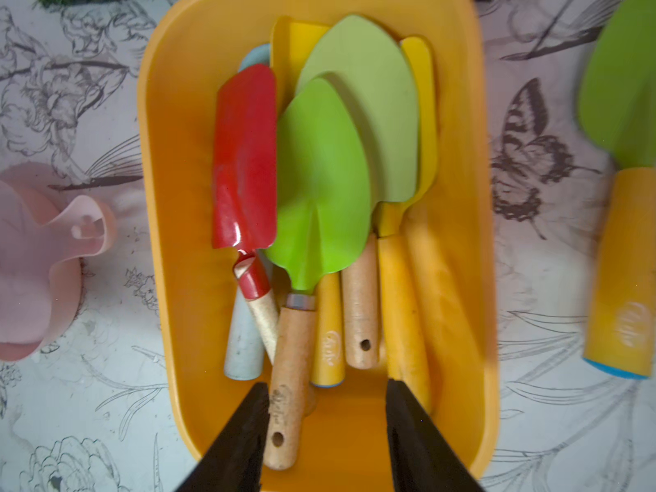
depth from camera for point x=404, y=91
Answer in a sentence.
Seen from the camera, point x=404, y=91 lies at a depth of 14.7 centimeters.
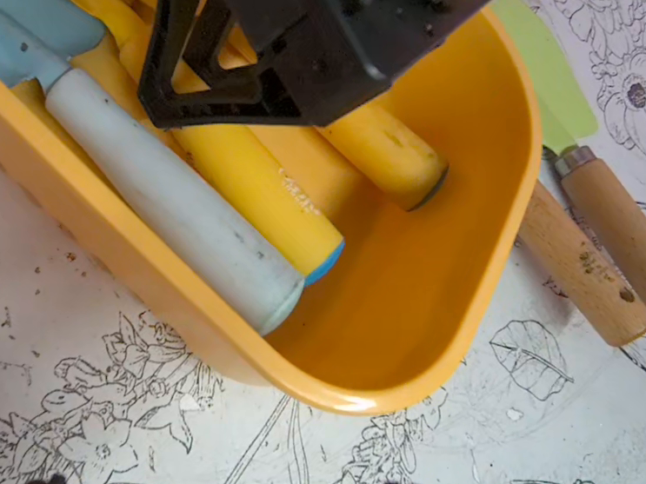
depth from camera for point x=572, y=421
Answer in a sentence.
Seen from the camera, point x=572, y=421 lies at a depth of 29.4 centimeters.
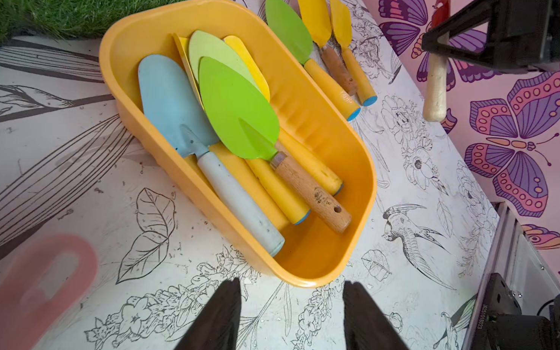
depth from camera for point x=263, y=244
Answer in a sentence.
Seen from the camera, point x=263, y=244 lies at a depth of 21.2 centimeters.
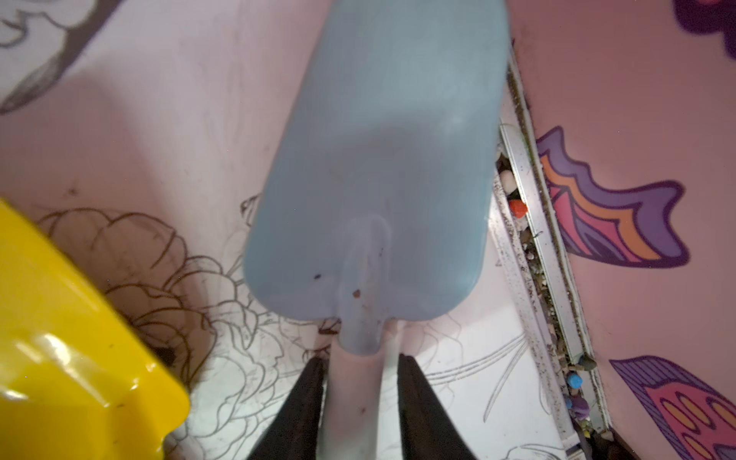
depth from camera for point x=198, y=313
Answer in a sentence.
Seen from the camera, point x=198, y=313 lies at a depth of 8.5 centimeters.
